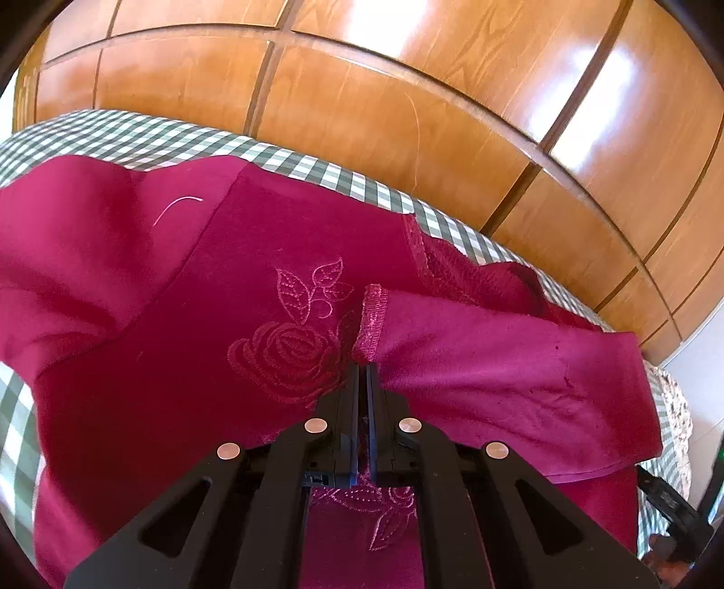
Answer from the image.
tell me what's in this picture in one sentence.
a black two-fingered gripper is over a dark pink garment with a stitched rose, which lies on a checked cloth in front of a shiny wooden panel.

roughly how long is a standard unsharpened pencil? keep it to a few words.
about 19 cm

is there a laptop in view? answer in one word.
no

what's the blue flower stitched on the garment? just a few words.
it's a rose, but it's pinkish red

Is it the case that the spot at 496,449 is closer to the camera than the small crimson garment at 190,344?
yes

